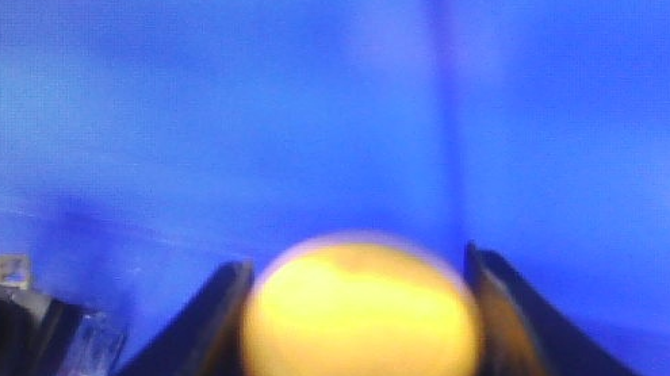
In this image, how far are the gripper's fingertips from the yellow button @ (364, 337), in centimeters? about 2.9 cm
